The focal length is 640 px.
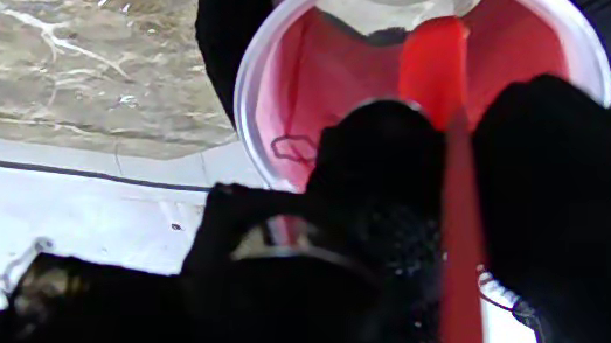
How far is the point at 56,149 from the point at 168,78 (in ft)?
0.737

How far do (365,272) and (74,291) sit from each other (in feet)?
0.106

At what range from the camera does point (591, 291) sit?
7.4cm

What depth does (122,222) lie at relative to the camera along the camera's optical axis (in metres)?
0.773

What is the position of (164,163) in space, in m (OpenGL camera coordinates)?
(-0.205, 0.011, -0.899)

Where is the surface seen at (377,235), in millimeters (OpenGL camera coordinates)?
(8, -8, -80)

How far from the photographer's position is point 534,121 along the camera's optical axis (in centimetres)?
9.0

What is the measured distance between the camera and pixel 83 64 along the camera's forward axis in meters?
0.497

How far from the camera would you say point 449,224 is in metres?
0.086

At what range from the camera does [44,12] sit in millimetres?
399

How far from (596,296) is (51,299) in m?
0.059

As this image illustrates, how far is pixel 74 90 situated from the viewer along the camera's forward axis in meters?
0.552

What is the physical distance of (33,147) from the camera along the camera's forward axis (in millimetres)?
677

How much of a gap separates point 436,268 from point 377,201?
1.1 centimetres

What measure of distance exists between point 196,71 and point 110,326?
1.723 ft

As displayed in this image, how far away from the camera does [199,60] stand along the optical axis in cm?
54.0

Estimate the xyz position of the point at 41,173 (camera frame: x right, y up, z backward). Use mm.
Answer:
(-293, -1, -675)
